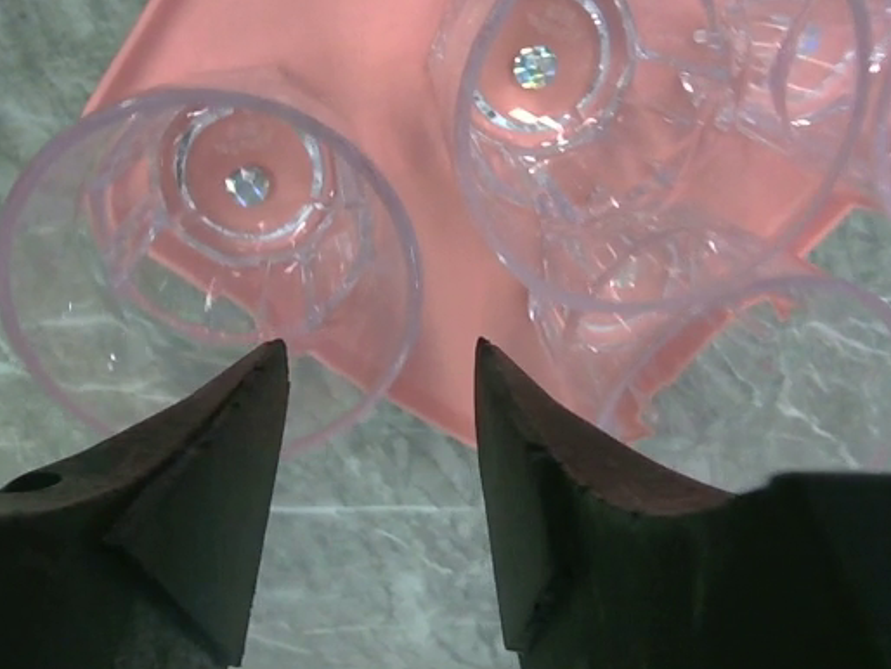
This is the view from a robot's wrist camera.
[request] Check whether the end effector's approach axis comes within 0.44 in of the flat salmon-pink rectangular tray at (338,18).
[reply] no
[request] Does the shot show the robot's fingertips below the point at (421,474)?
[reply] no
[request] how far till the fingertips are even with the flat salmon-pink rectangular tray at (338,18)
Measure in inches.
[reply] approximately 4.1 in
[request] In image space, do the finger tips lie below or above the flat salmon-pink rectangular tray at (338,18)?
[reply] below
